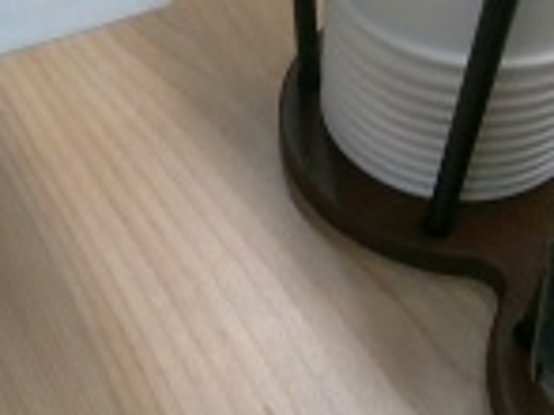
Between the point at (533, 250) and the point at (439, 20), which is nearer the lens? point at (439, 20)
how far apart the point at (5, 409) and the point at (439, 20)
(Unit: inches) 5.6
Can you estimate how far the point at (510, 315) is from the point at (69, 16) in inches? 5.4
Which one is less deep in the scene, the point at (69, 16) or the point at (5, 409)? point at (69, 16)
